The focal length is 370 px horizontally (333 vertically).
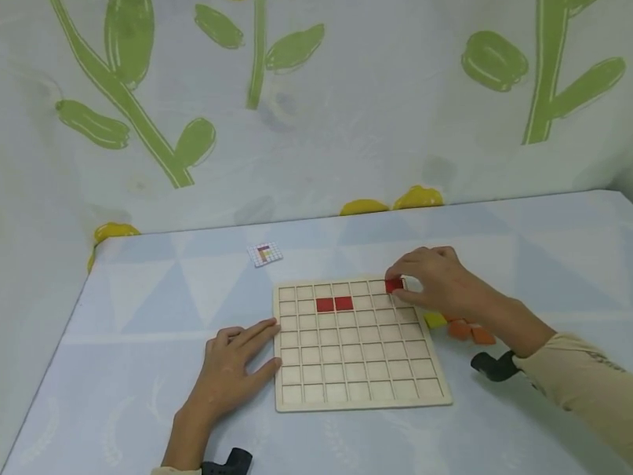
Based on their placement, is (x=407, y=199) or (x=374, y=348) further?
(x=407, y=199)

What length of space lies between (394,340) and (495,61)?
0.456 meters

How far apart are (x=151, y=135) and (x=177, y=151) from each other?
49mm

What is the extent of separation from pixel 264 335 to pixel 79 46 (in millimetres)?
514

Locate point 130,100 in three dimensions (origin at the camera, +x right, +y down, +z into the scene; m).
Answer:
(-0.284, -0.233, 0.535)

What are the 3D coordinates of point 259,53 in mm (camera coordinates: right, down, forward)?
(-81, -284, 515)

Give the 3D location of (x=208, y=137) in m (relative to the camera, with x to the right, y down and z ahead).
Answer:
(-0.179, -0.183, 0.596)

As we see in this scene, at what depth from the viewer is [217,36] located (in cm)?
49.2

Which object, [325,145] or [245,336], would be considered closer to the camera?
[245,336]

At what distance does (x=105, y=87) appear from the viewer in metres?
0.513

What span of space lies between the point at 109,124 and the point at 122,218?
221 millimetres

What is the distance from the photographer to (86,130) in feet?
1.815

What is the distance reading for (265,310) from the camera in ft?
1.907

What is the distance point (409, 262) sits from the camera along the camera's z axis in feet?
1.737

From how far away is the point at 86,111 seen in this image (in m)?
0.531

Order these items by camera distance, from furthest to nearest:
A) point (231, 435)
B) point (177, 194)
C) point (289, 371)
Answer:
point (177, 194)
point (289, 371)
point (231, 435)

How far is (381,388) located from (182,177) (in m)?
0.496

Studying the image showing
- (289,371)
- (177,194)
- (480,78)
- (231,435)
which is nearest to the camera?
(231,435)

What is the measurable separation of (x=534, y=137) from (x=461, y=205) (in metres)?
0.156

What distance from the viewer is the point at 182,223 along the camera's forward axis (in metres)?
0.718

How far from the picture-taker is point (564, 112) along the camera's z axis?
2.094ft

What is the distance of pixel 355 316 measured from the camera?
570 millimetres

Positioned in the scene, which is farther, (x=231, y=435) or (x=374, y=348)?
(x=374, y=348)
